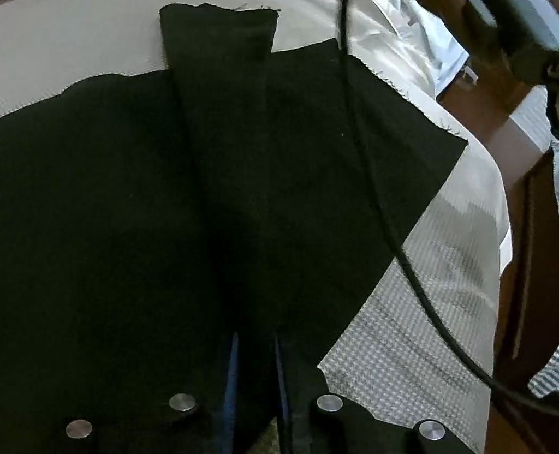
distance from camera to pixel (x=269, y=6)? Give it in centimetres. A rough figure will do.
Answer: about 41 cm
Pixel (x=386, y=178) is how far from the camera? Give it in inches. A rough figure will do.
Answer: about 9 in
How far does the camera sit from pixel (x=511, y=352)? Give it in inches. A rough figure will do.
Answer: about 31 in
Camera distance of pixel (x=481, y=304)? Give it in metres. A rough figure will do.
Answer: about 0.19 m
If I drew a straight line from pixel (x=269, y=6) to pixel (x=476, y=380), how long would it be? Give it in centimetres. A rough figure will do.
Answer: about 49 cm
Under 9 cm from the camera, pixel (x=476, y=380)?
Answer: nope
